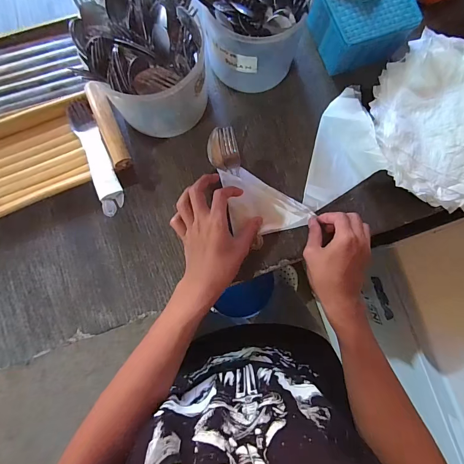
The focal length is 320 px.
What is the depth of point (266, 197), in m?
0.480
